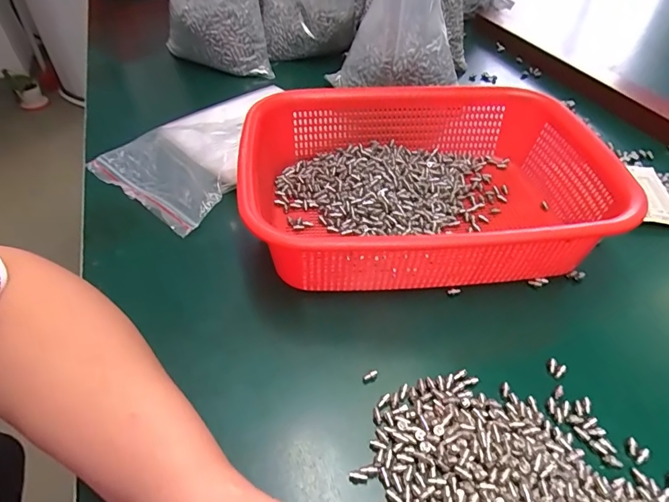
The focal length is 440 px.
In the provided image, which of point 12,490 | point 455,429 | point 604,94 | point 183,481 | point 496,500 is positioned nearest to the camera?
point 183,481

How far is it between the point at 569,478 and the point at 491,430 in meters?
0.044

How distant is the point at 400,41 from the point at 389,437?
1.294ft

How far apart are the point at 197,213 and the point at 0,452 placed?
0.966 ft

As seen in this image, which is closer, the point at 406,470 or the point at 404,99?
the point at 406,470

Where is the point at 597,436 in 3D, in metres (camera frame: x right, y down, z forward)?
(0.155, 0.109, 0.258)

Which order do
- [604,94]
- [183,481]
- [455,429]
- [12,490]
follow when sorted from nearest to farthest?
1. [183,481]
2. [455,429]
3. [12,490]
4. [604,94]

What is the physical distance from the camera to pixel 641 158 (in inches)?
18.22

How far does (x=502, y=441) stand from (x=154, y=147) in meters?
0.419

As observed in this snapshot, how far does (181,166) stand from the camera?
17.18 inches

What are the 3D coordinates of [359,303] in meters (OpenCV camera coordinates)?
(0.022, 0.046, 0.390)

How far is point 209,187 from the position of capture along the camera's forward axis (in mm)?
384

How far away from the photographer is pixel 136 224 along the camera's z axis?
0.380 meters

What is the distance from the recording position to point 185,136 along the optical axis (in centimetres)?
45.2

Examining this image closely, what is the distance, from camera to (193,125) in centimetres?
47.2

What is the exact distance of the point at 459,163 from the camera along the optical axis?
438mm

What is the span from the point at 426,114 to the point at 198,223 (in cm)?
24.1

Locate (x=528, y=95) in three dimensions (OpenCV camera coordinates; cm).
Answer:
(17.9, -14.4, 40.5)

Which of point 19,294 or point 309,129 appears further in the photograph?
point 309,129

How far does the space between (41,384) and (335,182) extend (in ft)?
0.897

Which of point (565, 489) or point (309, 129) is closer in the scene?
point (565, 489)

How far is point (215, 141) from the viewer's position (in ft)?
1.457

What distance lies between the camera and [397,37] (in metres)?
0.454
